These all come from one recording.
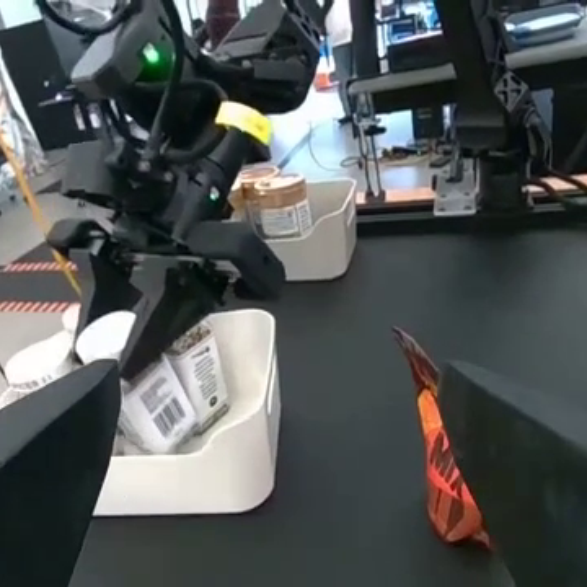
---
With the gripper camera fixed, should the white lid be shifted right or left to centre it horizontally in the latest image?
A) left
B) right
B
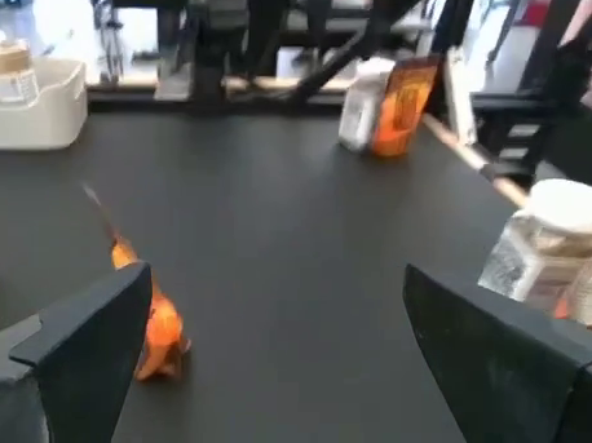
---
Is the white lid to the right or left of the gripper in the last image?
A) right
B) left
A
